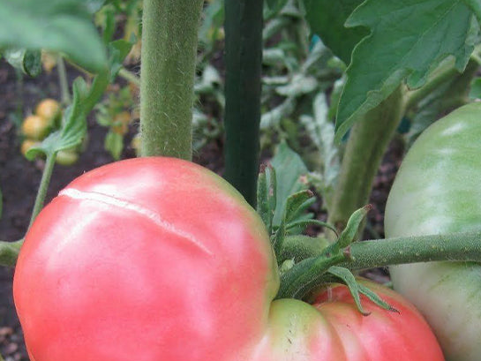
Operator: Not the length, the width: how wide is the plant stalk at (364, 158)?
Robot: About 1.5 cm
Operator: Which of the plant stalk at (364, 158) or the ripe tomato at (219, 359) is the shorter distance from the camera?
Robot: The ripe tomato
